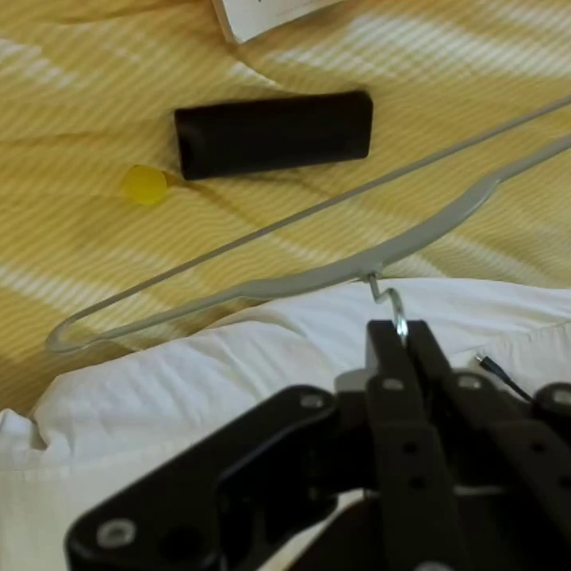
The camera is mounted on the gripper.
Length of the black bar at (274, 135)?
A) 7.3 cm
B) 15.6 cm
B)

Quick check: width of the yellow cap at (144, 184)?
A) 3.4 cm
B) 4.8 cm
A)

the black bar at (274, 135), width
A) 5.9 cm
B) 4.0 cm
A)

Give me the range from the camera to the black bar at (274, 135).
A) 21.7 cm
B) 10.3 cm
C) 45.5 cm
C)

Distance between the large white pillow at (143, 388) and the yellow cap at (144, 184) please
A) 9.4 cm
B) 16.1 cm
B)

